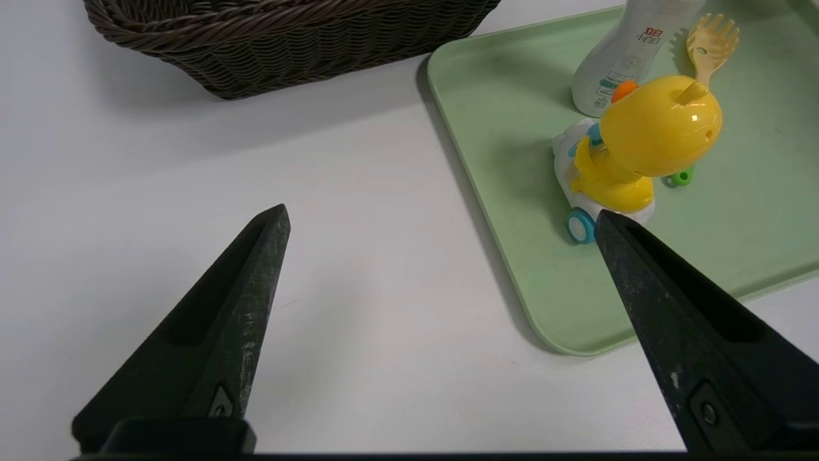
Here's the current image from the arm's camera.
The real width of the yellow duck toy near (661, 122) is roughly 0.050 meters.
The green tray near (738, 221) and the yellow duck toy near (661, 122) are 0.167 meters apart.
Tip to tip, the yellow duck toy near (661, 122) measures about 0.087 meters.
